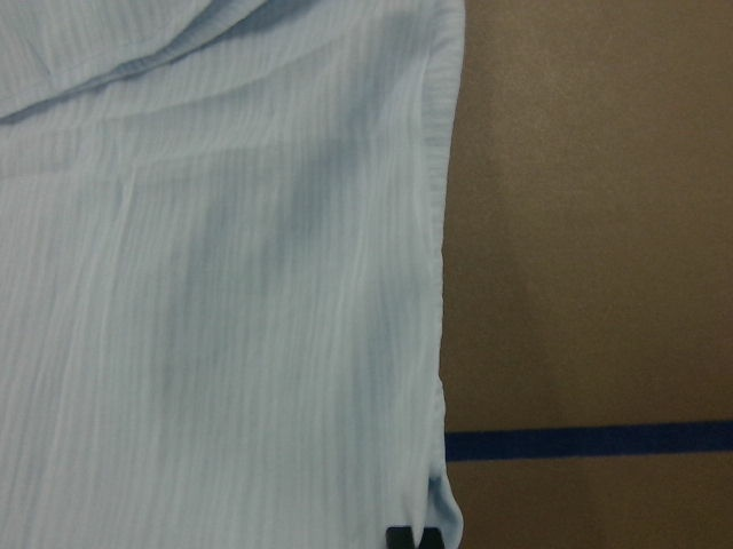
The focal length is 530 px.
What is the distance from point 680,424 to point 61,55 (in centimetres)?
28.8

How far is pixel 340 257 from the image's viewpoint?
19.0 cm

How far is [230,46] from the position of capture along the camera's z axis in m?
0.223

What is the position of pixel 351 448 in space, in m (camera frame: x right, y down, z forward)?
(-0.006, 0.059, 0.178)

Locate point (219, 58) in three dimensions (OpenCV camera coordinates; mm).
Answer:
(-63, -90, 223)

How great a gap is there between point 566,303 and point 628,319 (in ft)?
0.068

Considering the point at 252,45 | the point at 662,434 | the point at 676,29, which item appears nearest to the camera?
the point at 662,434

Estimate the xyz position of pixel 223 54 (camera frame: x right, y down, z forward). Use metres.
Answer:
(-0.061, -0.092, 0.223)

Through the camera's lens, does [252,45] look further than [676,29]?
Yes

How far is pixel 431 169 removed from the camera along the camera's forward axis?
0.183 m

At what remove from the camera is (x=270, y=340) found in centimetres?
19.1

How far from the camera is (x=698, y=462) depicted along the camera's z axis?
0.558 ft

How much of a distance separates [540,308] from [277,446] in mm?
104

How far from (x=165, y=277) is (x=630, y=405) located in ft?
0.572

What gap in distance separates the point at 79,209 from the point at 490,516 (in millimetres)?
197

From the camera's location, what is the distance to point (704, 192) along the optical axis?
0.184 metres

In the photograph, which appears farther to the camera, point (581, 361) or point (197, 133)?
point (197, 133)

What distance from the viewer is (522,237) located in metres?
0.191

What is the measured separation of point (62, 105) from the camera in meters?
0.231

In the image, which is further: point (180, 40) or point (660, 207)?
point (180, 40)

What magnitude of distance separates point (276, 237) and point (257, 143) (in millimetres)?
41

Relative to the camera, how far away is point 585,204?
0.190 metres

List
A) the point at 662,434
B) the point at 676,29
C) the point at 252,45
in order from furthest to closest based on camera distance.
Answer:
the point at 252,45
the point at 676,29
the point at 662,434
